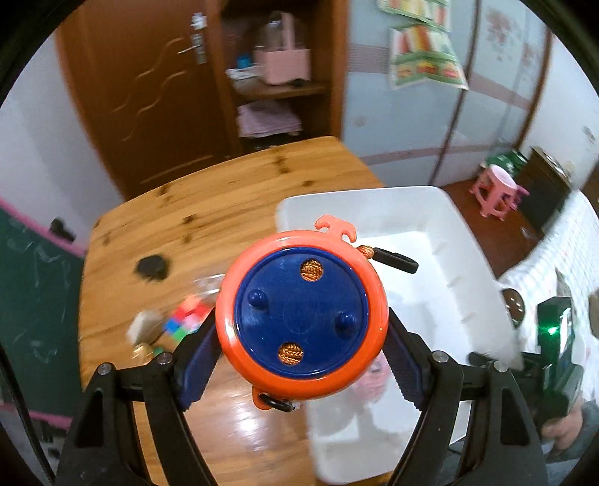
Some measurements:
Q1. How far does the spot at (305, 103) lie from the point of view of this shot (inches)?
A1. 35.4in

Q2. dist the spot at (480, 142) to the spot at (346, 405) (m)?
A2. 1.854m

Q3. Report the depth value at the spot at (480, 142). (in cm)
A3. 116.0cm

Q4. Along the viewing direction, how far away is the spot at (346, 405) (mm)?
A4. 220mm

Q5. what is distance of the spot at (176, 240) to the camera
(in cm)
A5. 37.0cm

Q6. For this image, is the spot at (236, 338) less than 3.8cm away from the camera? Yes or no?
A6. no

